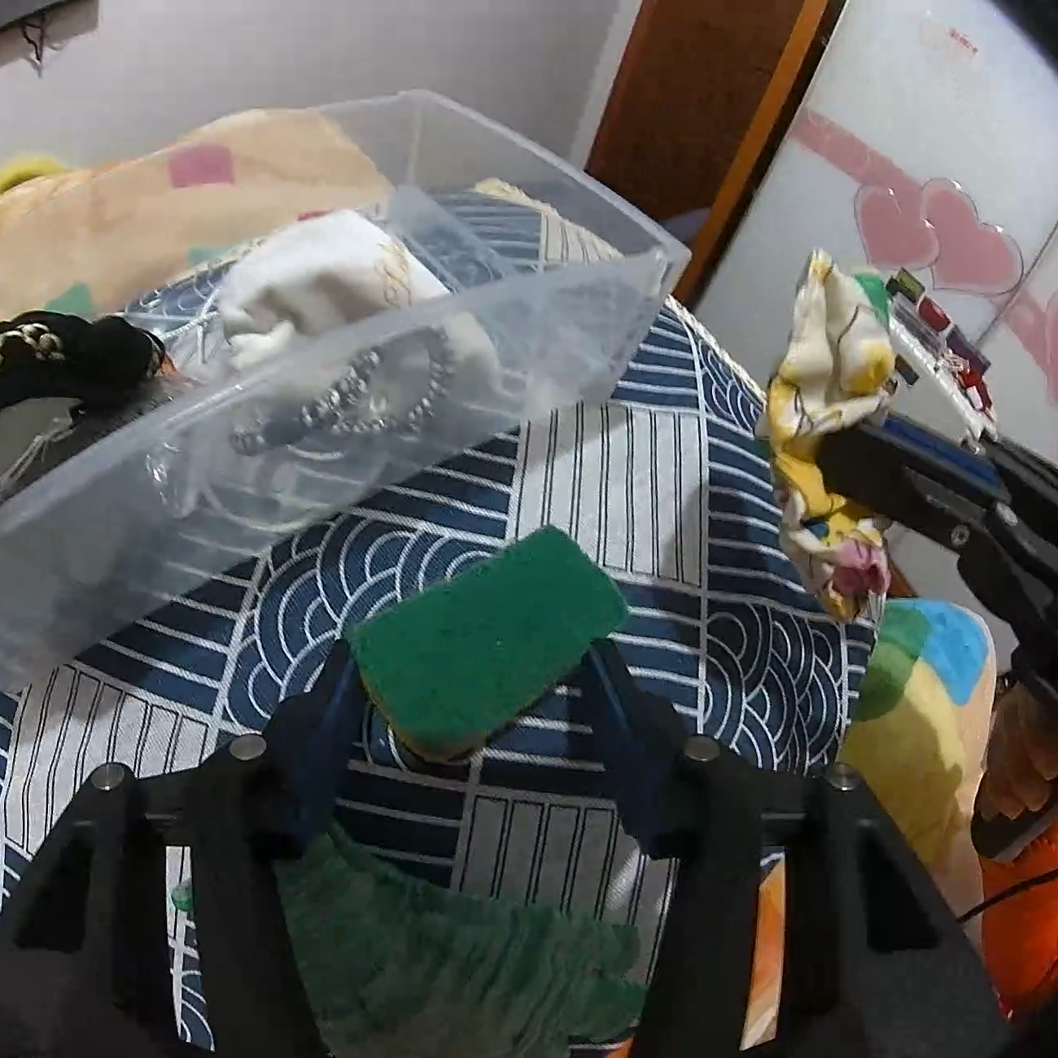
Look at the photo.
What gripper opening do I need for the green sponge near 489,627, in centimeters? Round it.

3 cm.

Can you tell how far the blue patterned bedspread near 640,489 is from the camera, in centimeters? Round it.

17 cm.

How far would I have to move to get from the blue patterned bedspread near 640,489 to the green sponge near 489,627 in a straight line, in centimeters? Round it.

9 cm.

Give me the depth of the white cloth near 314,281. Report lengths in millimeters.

128 mm.

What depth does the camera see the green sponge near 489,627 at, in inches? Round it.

4 in.

